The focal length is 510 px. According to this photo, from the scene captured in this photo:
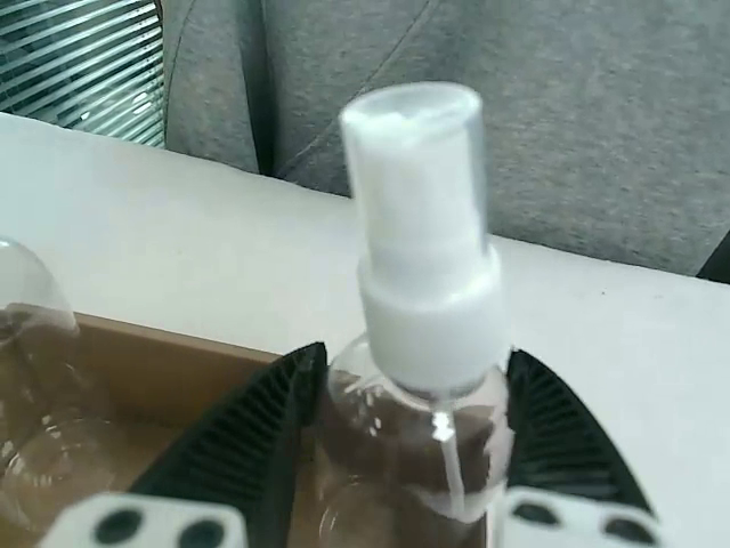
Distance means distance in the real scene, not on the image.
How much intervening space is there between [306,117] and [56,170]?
157 mm

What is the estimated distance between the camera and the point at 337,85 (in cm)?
30.2

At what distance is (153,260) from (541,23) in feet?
0.742

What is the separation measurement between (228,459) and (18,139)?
1.137ft

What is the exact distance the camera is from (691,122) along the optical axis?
262 mm

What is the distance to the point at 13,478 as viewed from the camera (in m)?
0.169

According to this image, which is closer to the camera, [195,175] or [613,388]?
[613,388]

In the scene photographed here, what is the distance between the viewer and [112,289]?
252mm

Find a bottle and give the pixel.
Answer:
[419, 308]

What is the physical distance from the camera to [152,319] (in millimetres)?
240

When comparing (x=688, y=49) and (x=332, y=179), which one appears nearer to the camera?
(x=688, y=49)

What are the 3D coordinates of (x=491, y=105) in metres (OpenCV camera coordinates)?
(0.062, -0.090, 0.275)

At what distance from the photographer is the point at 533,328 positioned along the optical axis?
253mm

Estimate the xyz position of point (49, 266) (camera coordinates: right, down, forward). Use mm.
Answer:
(-164, -4, 260)

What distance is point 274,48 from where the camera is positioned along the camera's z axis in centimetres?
30.5

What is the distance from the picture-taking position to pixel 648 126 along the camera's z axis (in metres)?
0.264

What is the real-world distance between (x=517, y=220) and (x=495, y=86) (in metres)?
0.081
